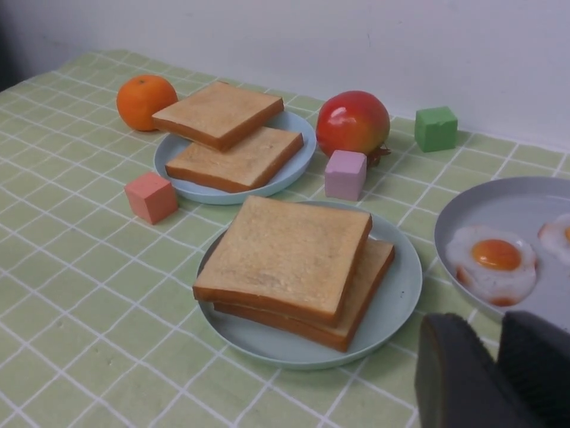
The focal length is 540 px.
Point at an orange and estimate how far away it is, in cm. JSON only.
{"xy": [145, 96], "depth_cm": 67.1}
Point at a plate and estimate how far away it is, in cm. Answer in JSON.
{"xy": [266, 343], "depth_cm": 41.6}
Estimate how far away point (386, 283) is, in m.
0.449
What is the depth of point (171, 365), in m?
0.413
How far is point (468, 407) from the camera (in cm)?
8.2
